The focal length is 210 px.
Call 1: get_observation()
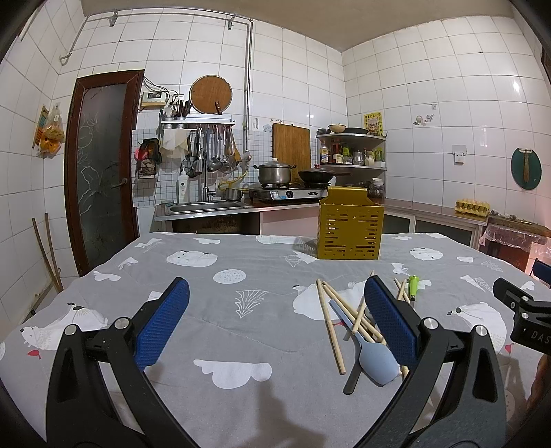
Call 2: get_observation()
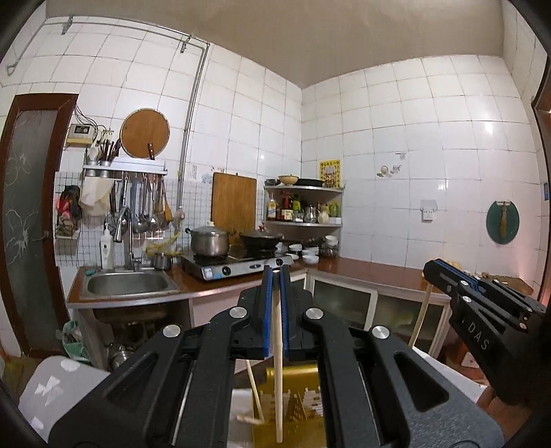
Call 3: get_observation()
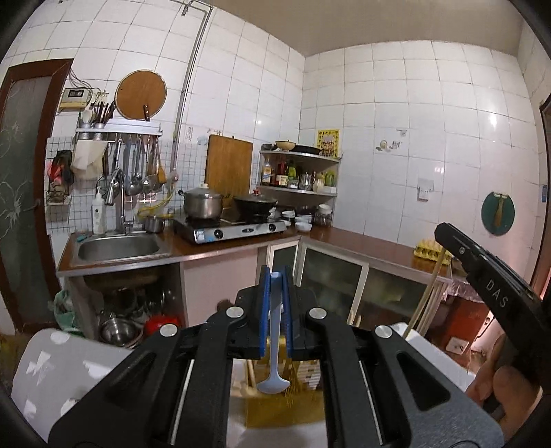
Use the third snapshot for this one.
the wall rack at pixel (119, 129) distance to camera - 93.3 centimeters
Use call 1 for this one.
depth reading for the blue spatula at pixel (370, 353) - 18.2 centimeters
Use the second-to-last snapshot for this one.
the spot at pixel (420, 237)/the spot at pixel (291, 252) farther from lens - The spot at pixel (291, 252)
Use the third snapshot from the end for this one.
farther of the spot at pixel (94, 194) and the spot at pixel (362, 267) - The spot at pixel (94, 194)
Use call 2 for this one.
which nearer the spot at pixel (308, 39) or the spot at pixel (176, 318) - The spot at pixel (176, 318)
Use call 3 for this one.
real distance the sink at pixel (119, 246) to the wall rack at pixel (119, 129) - 69.4 centimeters
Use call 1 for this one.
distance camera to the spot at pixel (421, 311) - 24.6 centimeters
